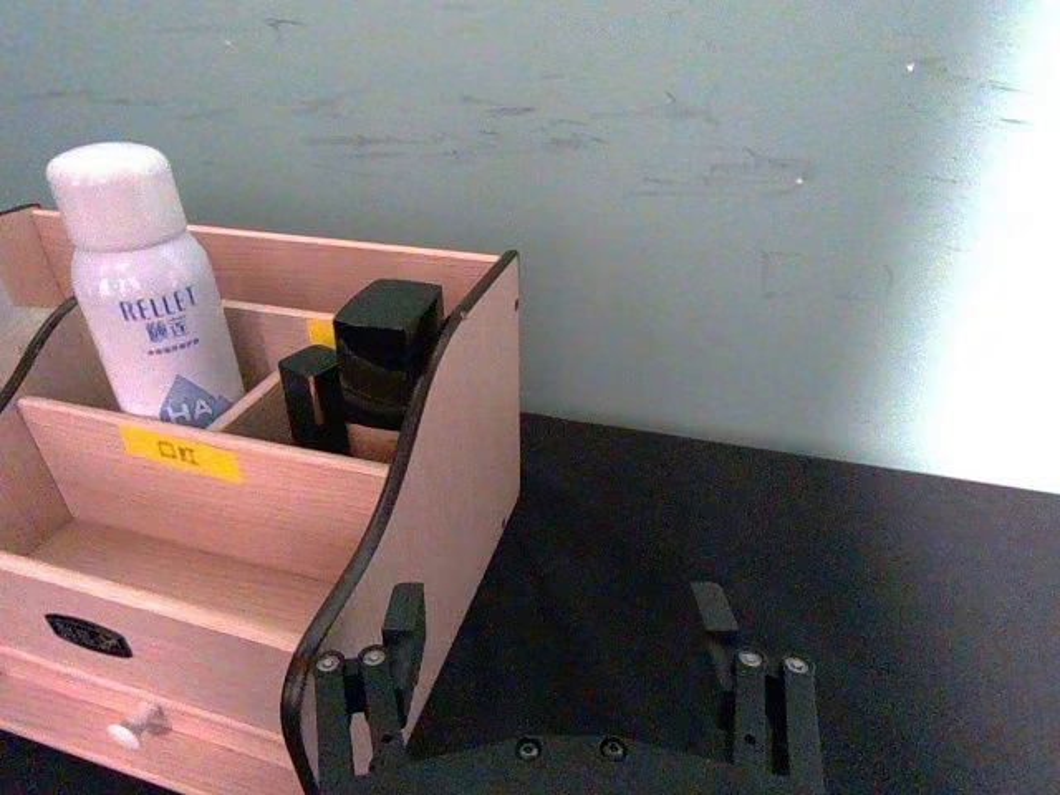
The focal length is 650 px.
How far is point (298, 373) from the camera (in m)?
0.229
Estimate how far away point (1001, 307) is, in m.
0.328
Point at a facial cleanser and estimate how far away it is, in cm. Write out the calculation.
Position in the image: (151, 298)
Edges: (82, 309), (208, 260)
Span in pixels = √((208 - 82)² + (309 - 260)²) = 135 px
Actual span ≈ 4.4 cm
Distance from the camera = focal length · actual span / span in pixels = 650 · 4.4 / 135 = 21.2 cm
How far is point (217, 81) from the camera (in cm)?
37.6
